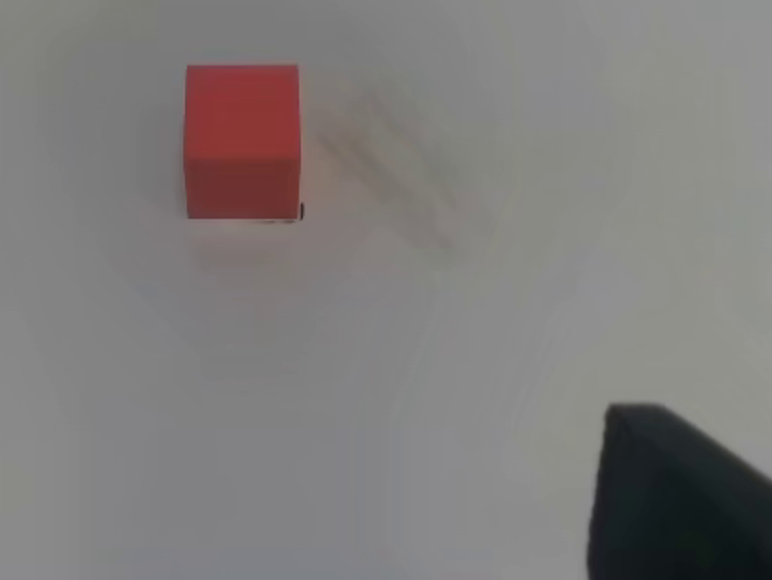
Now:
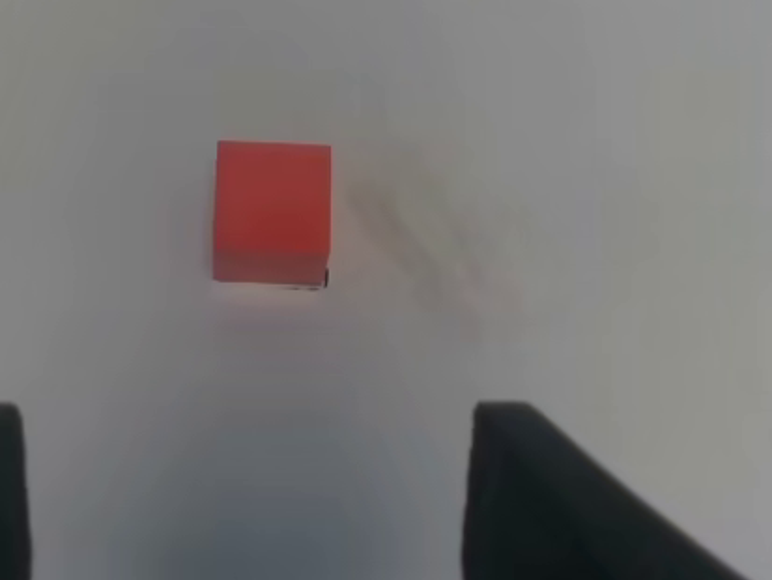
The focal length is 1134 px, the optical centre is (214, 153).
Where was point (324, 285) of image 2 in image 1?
[299, 218]
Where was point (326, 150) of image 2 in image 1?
[293, 69]
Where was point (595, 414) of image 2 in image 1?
[585, 323]
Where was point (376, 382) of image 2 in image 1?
[356, 303]
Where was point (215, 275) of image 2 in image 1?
[186, 211]
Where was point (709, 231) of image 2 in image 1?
[683, 152]
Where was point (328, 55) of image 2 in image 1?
[292, 19]
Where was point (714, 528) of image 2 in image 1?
[724, 427]
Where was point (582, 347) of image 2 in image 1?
[565, 261]
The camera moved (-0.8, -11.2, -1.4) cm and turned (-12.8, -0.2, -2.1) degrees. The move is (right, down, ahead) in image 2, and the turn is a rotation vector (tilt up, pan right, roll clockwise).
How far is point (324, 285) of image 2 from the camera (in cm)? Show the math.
Match in image 1: (299, 218)
Lens distortion: small
With the camera's turn undone = (299, 218) rotated by (12.8, 0.2, 2.1) degrees = (306, -34)
Parallax in y = -34 - 285 = -319 px
Pixels from centre = -34 - 153 = -187 px
Depth = (focal length · move down - pixels from centre · move ahead) / parallax = (1134 · (-11.2) - (-187) · (-1.4)) / (-319) = (-12700.8 - 261.8) / (-319) = -12962.6 / (-319) = 40.6 cm
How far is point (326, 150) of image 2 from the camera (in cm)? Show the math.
Match in image 1: (293, 69)
Lens distortion: small
With the camera's turn undone = (293, 69) rotated by (12.8, 0.2, 2.1) degrees = (308, -191)
Parallax in y = -191 - 150 = -341 px
Pixels from centre = -191 - 153 = -344 px
Depth = (focal length · move down - pixels from centre · move ahead) / parallax = (1134 · (-11.2) - (-344) · (-1.4)) / (-341) = (-12700.8 - 481.6) / (-341) = -13182.4 / (-341) = 38.7 cm
